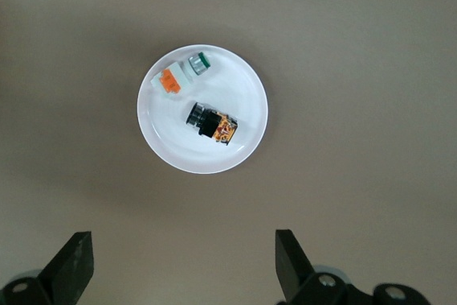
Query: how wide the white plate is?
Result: roughly 0.184 m
